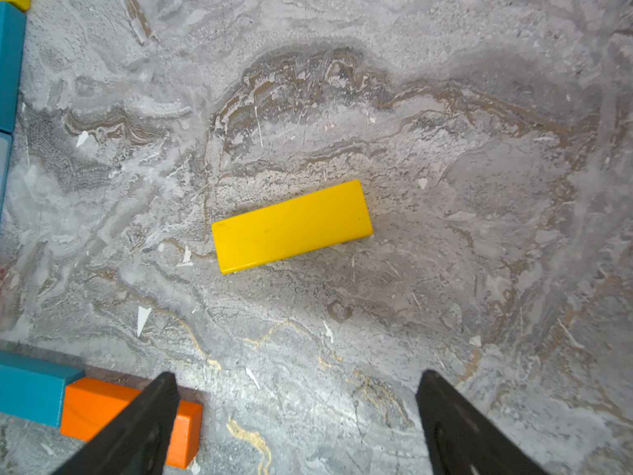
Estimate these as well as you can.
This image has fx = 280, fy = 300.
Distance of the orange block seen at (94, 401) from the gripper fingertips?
16.1 cm
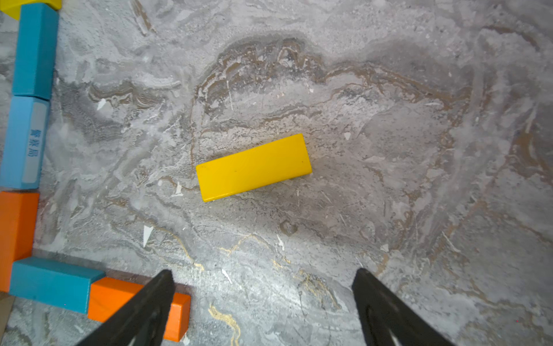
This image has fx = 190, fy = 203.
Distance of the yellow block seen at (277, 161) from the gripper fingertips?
8.1 cm
